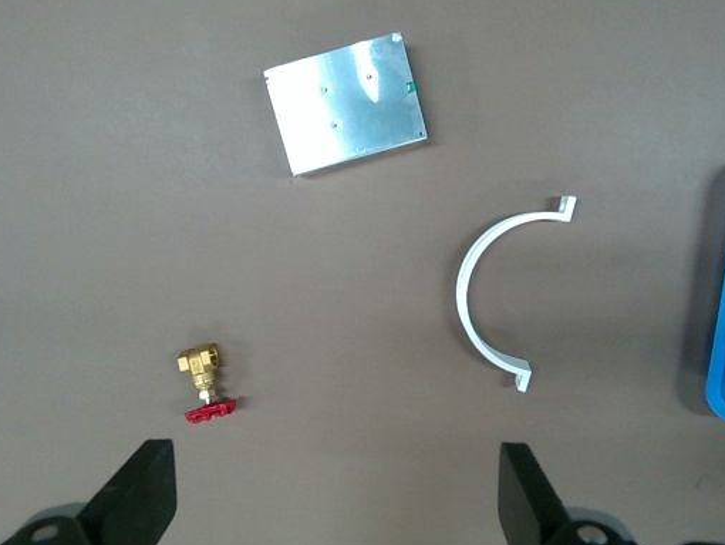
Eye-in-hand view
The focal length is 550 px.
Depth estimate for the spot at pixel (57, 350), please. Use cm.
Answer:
58.8 cm
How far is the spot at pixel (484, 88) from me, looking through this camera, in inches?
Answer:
20.9 in
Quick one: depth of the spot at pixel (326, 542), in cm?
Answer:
61.3 cm
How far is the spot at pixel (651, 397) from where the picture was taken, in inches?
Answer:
22.6 in
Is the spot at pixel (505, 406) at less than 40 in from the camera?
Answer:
yes
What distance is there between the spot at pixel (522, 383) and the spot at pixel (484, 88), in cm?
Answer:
29.4 cm
